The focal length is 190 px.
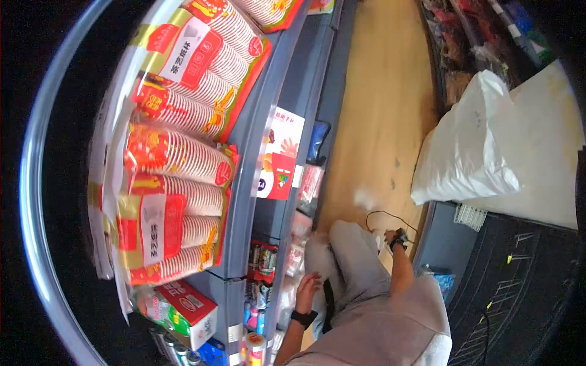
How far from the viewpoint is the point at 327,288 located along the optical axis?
1.904 ft

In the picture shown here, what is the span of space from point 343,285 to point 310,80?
723 mm

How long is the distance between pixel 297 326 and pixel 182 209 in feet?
1.372

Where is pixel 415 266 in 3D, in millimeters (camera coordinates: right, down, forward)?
(626, 420, 866)

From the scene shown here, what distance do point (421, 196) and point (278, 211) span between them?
79.0 centimetres

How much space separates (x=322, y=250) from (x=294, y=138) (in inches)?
17.28

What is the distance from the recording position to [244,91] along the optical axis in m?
0.267

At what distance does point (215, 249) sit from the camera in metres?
0.273

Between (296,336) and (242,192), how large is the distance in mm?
404

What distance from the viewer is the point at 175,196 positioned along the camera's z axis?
17.8 centimetres

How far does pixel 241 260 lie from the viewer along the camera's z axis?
1.046ft

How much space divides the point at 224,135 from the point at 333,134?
0.786m

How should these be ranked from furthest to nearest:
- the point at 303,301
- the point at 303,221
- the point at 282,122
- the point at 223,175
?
the point at 303,221 > the point at 282,122 > the point at 303,301 > the point at 223,175

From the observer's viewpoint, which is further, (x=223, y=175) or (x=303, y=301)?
(x=303, y=301)

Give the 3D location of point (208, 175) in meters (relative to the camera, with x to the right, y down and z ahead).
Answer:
(-0.126, -0.022, 0.220)

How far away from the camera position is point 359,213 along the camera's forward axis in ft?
3.481

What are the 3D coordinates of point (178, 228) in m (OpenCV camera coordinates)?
(-0.154, 0.043, 0.185)

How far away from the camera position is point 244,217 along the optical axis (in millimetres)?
311

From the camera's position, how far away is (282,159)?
547mm

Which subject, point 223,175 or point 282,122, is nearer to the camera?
point 223,175

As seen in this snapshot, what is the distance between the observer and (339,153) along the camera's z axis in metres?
1.074

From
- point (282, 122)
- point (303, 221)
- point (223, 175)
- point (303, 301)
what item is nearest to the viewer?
point (223, 175)
